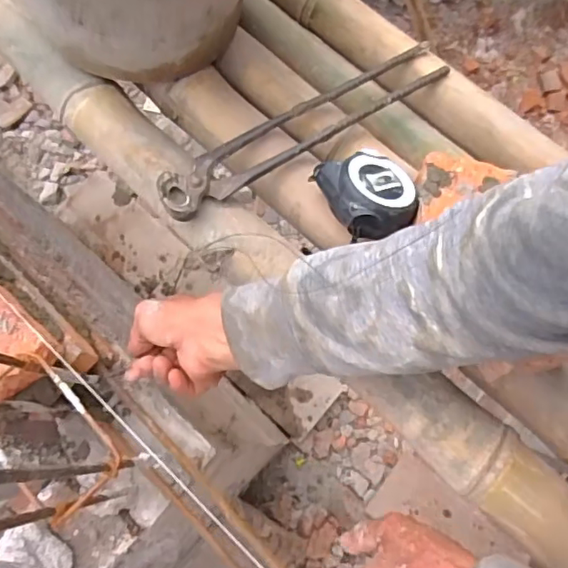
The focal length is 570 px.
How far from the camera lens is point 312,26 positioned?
1.991 feet

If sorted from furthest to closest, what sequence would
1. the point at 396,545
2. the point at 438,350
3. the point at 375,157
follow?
the point at 375,157
the point at 396,545
the point at 438,350

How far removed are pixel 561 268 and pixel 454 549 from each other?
0.257 m

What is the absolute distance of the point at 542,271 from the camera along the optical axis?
0.960ft

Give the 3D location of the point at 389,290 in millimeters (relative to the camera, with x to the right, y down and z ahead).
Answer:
(69, 2, 362)

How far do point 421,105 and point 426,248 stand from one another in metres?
0.273

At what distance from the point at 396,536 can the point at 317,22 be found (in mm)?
510

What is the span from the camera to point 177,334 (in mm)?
494

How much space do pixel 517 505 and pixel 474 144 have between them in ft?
1.084

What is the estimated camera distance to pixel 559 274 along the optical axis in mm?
285

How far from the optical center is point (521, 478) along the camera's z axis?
0.446m

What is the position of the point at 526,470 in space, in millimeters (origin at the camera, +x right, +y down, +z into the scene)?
(191, 142, 448)

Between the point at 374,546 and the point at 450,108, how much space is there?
16.06 inches

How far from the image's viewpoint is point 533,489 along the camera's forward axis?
443mm

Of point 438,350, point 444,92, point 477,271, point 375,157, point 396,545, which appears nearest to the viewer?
point 477,271

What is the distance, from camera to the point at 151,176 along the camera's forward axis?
0.520 m

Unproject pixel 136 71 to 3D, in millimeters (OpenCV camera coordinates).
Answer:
(-136, -201, 518)

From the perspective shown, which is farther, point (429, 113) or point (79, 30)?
point (429, 113)

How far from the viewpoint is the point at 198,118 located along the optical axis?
1.799ft

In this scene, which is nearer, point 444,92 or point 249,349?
point 249,349

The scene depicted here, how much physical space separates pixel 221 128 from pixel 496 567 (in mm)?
431

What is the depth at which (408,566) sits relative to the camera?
17.24 inches

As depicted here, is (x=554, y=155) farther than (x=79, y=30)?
Yes
